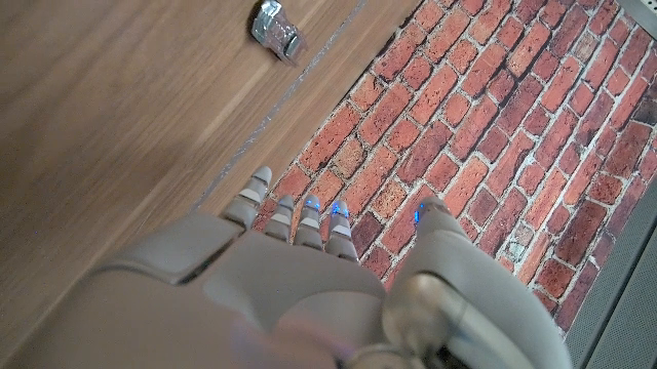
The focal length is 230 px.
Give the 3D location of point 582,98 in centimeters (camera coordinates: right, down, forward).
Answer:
(73.4, -25.4, 66.9)

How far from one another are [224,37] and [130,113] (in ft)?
0.251

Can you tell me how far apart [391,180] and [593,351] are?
4.540ft

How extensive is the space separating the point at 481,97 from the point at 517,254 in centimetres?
40.2

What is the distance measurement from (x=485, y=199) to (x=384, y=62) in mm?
430

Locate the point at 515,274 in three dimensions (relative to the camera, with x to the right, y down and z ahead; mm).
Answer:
(482, 199, 600)

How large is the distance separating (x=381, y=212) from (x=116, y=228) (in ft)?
1.587

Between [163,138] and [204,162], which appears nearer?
[163,138]

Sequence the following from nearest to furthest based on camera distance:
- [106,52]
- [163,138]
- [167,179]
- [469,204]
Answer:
[106,52] → [163,138] → [167,179] → [469,204]

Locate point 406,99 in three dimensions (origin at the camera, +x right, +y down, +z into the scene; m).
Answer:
(0.194, -0.227, 0.605)

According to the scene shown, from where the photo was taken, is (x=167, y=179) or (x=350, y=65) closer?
(x=167, y=179)

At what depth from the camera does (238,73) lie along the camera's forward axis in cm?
19.7

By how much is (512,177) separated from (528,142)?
0.353 ft

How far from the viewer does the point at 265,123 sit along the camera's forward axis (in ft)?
0.990

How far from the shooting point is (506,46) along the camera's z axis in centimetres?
65.7

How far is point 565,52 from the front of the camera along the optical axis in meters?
0.677

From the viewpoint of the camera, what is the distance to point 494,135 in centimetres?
62.1

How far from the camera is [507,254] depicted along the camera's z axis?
59.7cm

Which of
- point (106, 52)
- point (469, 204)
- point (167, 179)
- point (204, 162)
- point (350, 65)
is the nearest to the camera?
point (106, 52)

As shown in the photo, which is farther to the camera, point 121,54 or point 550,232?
point 550,232

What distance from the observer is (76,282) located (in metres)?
0.189

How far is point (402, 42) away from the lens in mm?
621

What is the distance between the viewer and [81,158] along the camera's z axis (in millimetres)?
130
